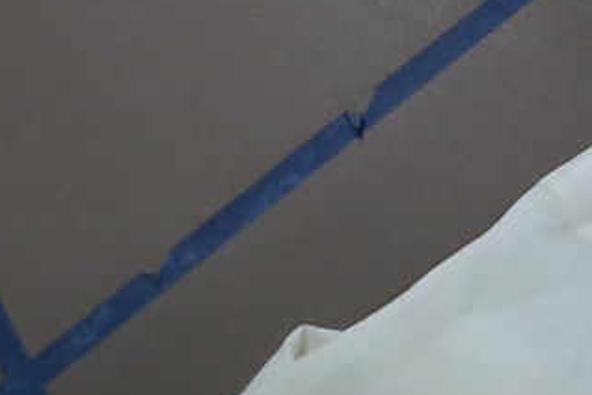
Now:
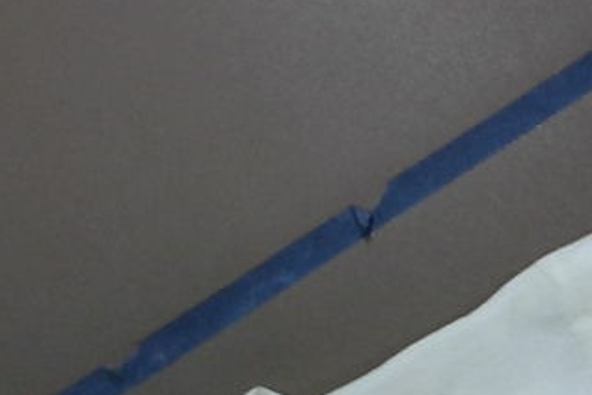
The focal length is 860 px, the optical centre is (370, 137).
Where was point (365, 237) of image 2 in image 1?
[359, 137]
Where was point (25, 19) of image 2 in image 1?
out of view
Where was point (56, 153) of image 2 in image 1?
[83, 101]
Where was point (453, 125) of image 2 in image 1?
[428, 33]
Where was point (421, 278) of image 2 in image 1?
[410, 165]
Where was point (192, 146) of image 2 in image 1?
[201, 80]
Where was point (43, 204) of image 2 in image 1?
[77, 145]
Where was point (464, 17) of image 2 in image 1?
out of view
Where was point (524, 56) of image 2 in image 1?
out of view
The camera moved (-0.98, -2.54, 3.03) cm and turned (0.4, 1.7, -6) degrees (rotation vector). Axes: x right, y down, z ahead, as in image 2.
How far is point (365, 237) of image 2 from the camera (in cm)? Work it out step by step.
Same point in image 1: (359, 137)
Lens distortion: small
Corrected for the turn = (359, 137) rotated by (-0.4, -1.7, 6) degrees = (333, 141)
Parallax in y = 141 - 237 = -96 px
Pixels from centre = 141 - 137 = 4 px
Depth = (focal length * move down - pixels from centre * move ahead) / parallax = (860 * (-2.54) - 4 * 3.03) / (-96) = (-2184.4 - 12.12) / (-96) = -2196.52 / (-96) = 22.9 cm
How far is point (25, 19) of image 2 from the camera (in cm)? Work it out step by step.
Same point in image 1: out of view, so can't triangulate
Depth: about 28.6 cm
